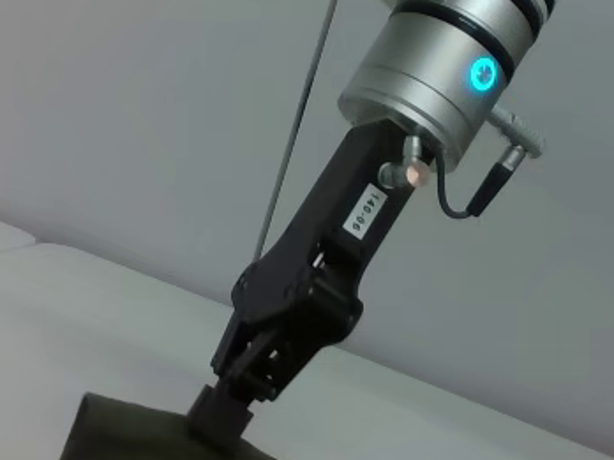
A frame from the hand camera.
In this picture, how far from the camera is the surface at column 226, row 226?
Roughly 86.2 centimetres
Out of the surface at column 7, row 385 and the surface at column 537, row 318, which is closer in?
The surface at column 7, row 385
If you measured from the camera, would the surface at column 397, row 298 or the surface at column 92, row 365 be closer?
The surface at column 92, row 365
Is the surface at column 120, row 289 less than 30 centimetres out from the lens? Yes or no?
No
Camera-to-surface at column 323, row 25 range?
Roughly 81.9 centimetres
how far between the surface at column 120, row 289 and the surface at column 397, row 298
Roughly 21.3 centimetres
